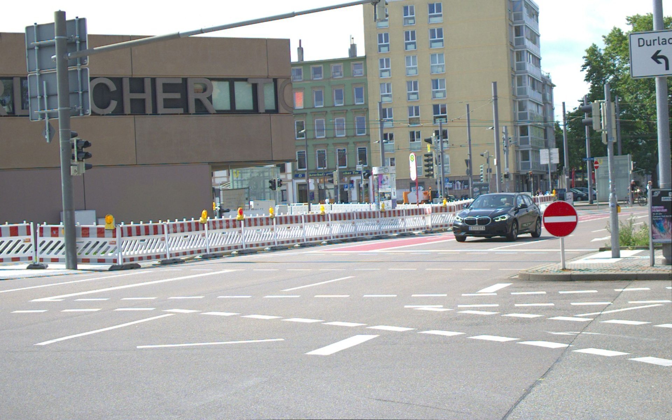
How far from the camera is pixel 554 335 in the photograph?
12195 millimetres

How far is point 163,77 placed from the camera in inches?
1724

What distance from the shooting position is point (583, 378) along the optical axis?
9501 mm

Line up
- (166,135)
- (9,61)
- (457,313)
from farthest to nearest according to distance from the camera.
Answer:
(166,135) > (9,61) > (457,313)

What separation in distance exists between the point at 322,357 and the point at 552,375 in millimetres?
2360

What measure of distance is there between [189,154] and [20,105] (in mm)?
8391

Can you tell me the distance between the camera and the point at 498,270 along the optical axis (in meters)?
22.1

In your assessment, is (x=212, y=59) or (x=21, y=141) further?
(x=212, y=59)

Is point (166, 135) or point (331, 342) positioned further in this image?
point (166, 135)

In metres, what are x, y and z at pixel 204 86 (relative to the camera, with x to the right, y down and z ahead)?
(-4.80, -4.40, 44.45)

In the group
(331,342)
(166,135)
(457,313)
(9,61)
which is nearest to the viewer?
(331,342)

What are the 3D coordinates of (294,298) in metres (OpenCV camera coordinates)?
(-0.57, 1.32, 17.22)

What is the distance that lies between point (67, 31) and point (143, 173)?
14614mm

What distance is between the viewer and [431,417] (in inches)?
312

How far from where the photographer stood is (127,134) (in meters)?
43.0

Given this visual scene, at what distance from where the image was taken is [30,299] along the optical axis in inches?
716

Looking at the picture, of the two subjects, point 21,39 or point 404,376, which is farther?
point 21,39

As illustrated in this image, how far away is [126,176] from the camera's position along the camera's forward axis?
4295 centimetres

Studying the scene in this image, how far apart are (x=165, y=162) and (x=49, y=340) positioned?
31266 millimetres

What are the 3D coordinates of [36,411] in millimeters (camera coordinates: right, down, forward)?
(-2083, 1430, 8414)

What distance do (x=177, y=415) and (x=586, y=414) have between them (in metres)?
2.75

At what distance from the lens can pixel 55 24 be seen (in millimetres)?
29583

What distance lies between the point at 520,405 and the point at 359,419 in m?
1.25
